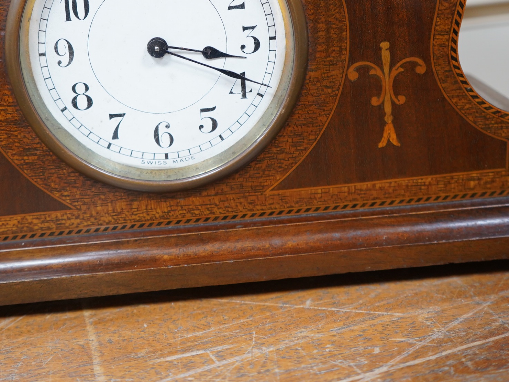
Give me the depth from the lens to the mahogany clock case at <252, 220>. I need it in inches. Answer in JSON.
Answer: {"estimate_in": 12.8}
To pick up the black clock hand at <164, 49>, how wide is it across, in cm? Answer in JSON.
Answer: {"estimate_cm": 0.4}
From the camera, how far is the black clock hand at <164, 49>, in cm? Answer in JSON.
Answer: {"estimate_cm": 31.7}
